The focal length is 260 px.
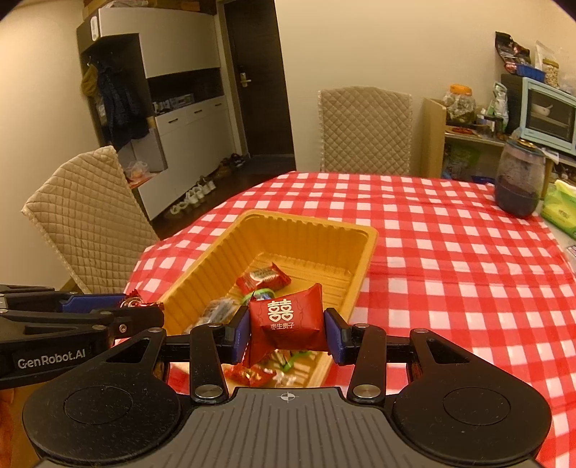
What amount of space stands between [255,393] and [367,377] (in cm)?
3.0

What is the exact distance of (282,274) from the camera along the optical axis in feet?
1.232

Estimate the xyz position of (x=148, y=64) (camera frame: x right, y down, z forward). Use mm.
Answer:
(-1159, -1533, 1631)

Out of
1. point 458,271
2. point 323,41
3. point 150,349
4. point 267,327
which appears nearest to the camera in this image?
point 150,349

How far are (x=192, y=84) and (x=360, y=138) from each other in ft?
7.251

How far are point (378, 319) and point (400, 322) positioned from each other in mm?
29

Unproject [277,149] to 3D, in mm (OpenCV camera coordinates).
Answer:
(-120, -1231, 3191)

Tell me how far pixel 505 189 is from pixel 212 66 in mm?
3075

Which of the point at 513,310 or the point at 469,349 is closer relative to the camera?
the point at 469,349

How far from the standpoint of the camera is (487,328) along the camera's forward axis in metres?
0.268

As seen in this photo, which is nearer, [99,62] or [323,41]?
[323,41]

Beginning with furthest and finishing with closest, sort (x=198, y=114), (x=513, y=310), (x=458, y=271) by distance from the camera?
(x=198, y=114), (x=458, y=271), (x=513, y=310)

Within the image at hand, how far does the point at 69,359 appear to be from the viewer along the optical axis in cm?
7.3

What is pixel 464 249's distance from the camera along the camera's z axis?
0.395 m

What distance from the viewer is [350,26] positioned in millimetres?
985

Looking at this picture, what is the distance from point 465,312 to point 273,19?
10.746 ft

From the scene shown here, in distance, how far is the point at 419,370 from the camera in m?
0.065

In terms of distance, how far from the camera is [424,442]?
3.7 centimetres

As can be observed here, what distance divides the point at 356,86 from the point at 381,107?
0.145 meters

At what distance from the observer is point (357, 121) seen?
3.602 ft

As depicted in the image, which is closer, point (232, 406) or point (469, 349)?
point (232, 406)

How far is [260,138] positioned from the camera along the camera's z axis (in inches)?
125.25

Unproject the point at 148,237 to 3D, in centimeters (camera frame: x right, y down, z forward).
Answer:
(-56.5, -4.7, 99.2)
